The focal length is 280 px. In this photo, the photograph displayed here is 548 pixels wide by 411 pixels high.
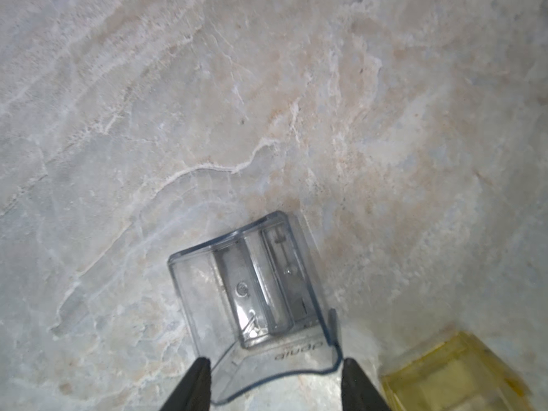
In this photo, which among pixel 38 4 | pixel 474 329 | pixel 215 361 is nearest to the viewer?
pixel 474 329

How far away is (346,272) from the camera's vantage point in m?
0.13

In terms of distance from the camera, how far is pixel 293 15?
0.456ft

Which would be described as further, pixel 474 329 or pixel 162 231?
pixel 162 231

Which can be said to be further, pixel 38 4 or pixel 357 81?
pixel 38 4

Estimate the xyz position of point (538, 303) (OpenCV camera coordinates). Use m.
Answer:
(0.116, 0.040, 0.118)

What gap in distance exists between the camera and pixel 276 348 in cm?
14.0

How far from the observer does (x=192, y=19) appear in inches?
5.89

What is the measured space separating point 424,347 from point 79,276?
18.9cm

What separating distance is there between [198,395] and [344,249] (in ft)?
0.28

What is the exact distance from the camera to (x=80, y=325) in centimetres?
16.4

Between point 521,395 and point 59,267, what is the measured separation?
9.66 inches

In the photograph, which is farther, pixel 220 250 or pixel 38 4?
pixel 38 4

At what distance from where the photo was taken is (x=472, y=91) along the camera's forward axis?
12.3 centimetres

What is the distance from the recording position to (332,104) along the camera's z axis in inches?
5.33

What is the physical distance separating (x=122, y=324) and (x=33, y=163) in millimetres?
105

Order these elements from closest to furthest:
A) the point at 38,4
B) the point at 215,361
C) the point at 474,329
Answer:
the point at 474,329
the point at 215,361
the point at 38,4

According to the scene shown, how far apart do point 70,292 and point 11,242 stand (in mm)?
50

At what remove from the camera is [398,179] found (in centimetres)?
12.9

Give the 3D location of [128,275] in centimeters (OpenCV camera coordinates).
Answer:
(-8.1, 3.7, 15.8)

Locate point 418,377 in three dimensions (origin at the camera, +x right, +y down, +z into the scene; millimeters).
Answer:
(68, 75, 127)

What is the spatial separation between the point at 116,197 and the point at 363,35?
5.92 inches

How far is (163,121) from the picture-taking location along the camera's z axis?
0.15 meters
